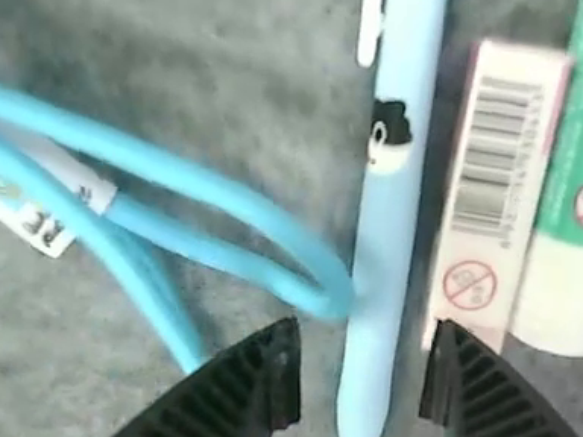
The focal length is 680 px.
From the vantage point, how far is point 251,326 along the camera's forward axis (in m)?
0.154

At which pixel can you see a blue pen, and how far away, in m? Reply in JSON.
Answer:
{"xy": [407, 99], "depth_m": 0.129}

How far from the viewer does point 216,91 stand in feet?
0.452

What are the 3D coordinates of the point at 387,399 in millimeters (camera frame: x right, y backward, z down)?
(22, -152, 41)

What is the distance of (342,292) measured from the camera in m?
0.136

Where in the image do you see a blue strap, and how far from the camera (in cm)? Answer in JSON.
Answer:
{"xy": [181, 175], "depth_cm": 12.4}

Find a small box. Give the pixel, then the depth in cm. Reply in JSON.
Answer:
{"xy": [491, 205], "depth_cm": 13.1}

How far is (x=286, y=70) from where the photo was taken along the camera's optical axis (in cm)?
13.5

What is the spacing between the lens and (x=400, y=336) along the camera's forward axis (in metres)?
0.151

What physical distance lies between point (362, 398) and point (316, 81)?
6.9cm

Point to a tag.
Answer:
(15, 193)

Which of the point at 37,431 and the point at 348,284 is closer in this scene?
the point at 348,284

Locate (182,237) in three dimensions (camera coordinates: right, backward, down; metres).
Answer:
(-0.022, -0.144, 0.004)

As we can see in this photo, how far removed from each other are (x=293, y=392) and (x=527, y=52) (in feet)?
0.246

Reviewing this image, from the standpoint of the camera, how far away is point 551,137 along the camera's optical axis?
125mm

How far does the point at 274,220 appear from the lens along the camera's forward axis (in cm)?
12.7

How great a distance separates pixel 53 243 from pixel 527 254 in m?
0.099

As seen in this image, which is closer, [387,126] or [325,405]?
[387,126]

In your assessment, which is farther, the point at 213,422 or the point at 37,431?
the point at 37,431

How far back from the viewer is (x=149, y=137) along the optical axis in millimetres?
142
